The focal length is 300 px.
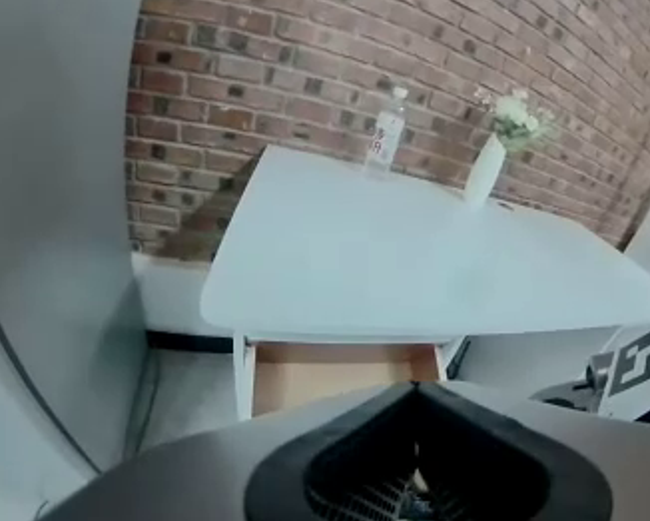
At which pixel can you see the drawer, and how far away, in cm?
(335, 376), 49.7 cm

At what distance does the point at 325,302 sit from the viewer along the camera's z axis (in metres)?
0.32

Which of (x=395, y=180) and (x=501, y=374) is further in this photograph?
(x=501, y=374)

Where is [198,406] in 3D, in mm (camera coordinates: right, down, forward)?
(-411, 453, 923)

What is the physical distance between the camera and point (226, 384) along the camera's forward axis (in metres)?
1.00

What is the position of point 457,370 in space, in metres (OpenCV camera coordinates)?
(0.527, 0.468, 1.133)

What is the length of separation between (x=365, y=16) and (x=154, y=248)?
2.796 ft

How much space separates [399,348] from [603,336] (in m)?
0.54

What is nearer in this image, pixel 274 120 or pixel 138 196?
pixel 274 120

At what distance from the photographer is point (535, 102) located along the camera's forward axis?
0.72 meters

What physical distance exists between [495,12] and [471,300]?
0.79 m

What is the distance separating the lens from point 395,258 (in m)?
0.42

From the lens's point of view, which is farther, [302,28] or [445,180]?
[445,180]

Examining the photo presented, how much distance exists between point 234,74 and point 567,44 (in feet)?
3.24

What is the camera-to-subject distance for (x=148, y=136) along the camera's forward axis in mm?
715

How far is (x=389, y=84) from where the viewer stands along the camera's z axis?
2.261 ft

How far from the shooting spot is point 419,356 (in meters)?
0.49

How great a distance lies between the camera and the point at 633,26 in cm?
52.9
